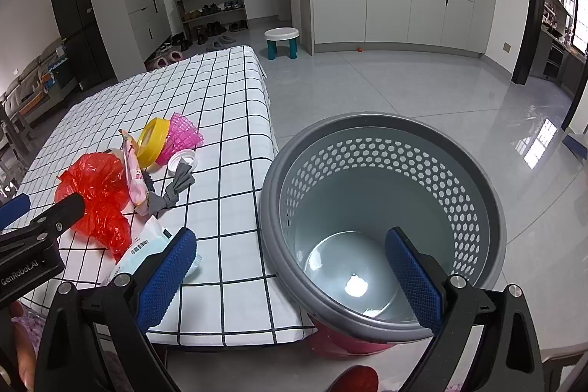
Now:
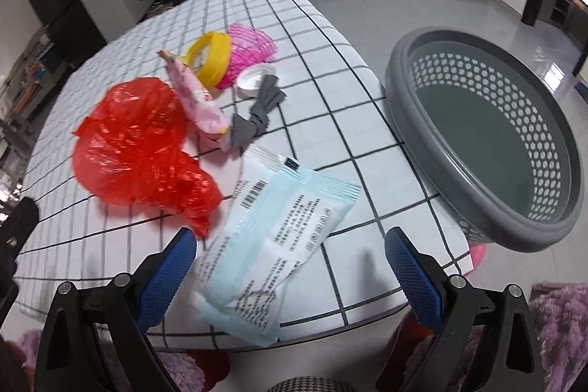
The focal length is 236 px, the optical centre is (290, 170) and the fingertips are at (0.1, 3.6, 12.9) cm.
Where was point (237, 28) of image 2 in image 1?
[175, 117]
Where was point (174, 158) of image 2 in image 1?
[107, 214]
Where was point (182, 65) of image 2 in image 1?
[129, 146]
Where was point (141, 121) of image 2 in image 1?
[97, 184]
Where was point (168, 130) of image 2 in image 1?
[115, 192]
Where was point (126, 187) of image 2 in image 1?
[83, 224]
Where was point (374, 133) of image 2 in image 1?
[241, 219]
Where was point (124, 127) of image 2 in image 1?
[85, 186]
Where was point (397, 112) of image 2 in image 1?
[262, 206]
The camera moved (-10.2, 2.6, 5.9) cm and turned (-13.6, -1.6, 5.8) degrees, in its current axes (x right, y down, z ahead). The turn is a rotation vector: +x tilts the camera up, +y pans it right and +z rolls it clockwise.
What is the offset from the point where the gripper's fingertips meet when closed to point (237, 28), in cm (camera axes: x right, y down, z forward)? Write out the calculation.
Match in image 1: (175, 117)
Lens distortion: too large to triangulate
Estimated depth ≈ 21.1 cm
Right of the camera ≈ -5.6 cm
Down from the camera ≈ -15.0 cm
Offset = (right, down, depth) − fingertips = (-5.6, -15.0, 21.1) − (0.1, 3.6, 12.9) = (-5.7, -18.6, 8.2) cm
Between the fingers? no
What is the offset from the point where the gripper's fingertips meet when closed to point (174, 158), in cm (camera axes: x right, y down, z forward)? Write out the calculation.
Match in image 1: (107, 214)
Lens distortion: too large to triangulate
Estimated depth ≈ 13.5 cm
Right of the camera ≈ -7.3 cm
Down from the camera ≈ -0.8 cm
Offset = (right, down, depth) − fingertips = (-7.3, -0.8, 13.5) − (0.1, 3.6, 12.9) = (-7.4, -4.4, 0.6) cm
Between the fingers? no
